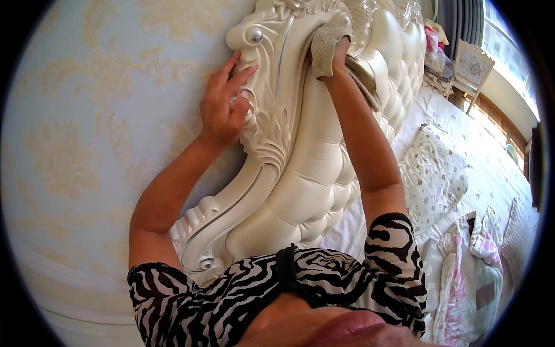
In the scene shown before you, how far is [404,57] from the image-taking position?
0.475 metres

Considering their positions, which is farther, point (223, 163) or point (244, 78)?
point (223, 163)

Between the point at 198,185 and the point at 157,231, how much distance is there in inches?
6.34

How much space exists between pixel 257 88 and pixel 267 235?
0.352 metres

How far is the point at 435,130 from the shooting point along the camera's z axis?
0.740m

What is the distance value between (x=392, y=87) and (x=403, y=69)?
0.159 meters

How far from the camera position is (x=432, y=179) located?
0.655 m

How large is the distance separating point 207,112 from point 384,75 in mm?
554

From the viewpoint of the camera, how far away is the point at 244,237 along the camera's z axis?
1.430 feet

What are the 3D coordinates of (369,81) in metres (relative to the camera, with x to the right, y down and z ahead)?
(0.214, -0.189, 0.315)

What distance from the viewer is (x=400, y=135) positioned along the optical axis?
951 mm

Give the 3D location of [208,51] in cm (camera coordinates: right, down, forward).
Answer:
(-10.8, -19.8, 24.1)

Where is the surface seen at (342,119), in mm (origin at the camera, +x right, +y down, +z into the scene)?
(123, -83, 285)

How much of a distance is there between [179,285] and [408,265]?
12.95 inches

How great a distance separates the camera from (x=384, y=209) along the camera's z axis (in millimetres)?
239

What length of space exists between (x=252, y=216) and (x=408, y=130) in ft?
3.873

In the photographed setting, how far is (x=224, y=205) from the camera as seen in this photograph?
0.370 m

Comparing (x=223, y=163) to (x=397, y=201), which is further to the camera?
(x=223, y=163)

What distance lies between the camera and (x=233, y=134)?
26.2 cm

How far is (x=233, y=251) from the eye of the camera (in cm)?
44.7

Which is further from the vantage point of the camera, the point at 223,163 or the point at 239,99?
the point at 223,163
